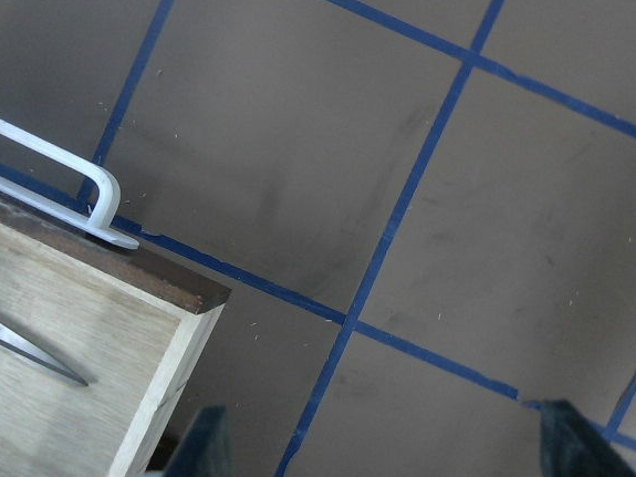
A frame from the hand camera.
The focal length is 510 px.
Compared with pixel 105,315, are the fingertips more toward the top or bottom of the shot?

bottom

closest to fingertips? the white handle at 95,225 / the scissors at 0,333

the white handle

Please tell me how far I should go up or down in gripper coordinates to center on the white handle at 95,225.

up: 47 mm

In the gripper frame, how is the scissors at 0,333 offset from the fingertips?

left: 219 mm, down: 21 mm and forward: 143 mm

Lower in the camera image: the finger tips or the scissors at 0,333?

the finger tips

